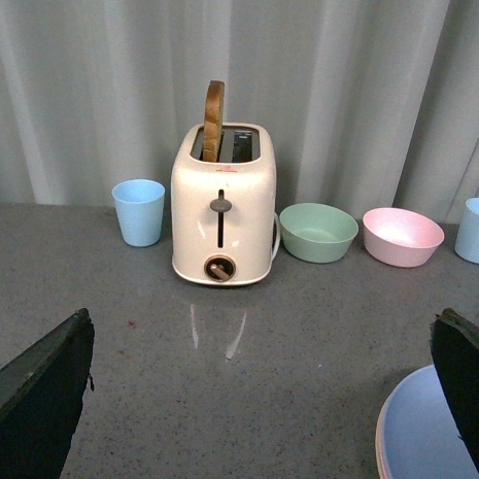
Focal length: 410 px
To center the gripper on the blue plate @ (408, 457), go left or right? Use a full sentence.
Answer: Relative to the end effector, the blue plate falls on the right.
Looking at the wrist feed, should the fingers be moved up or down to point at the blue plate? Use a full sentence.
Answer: Pointing the TCP at the blue plate means moving it in the image down.
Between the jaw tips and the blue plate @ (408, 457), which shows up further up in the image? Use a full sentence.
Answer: The jaw tips are further up in the image.
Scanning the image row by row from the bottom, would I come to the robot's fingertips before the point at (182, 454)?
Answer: No.
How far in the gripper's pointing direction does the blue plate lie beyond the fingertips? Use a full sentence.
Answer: Along where the gripper points, the separation between its tips and the blue plate is 13.0cm.
